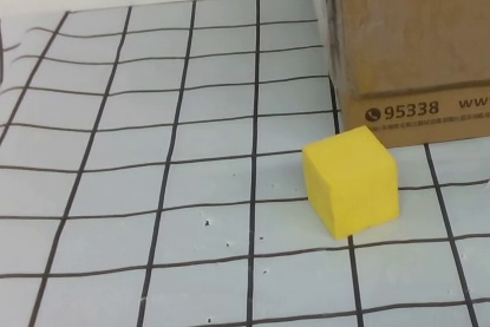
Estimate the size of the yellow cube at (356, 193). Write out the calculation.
Actual span ≈ 4.8 cm
Opposite edges: (337, 136), (368, 226)
Span in the image = √((368 − 337)² + (226 − 136)²) = 95 px
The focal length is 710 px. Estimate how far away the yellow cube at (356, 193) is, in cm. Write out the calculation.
Depth = focal length × actual span / span in the image = 710 × 4.8 / 95 = 35.9 cm
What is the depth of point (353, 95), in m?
0.38
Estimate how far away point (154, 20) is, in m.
0.55
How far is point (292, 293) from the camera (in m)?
0.33
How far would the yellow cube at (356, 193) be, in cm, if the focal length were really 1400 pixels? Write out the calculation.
Depth = focal length × actual span / span in the image = 1400 × 4.8 / 95 = 70.7 cm
